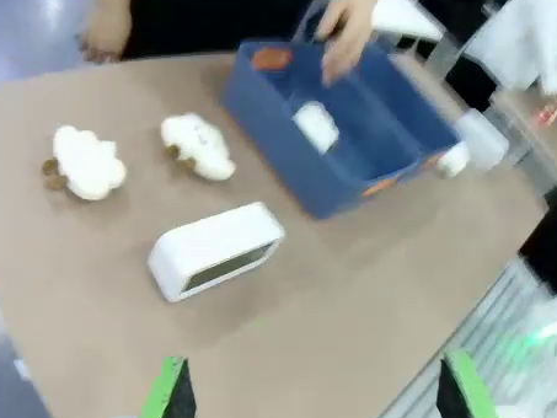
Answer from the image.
**The surface at (62, 3) vs the table @ (295, 338): is the first one farther from the camera? True or false?**
true

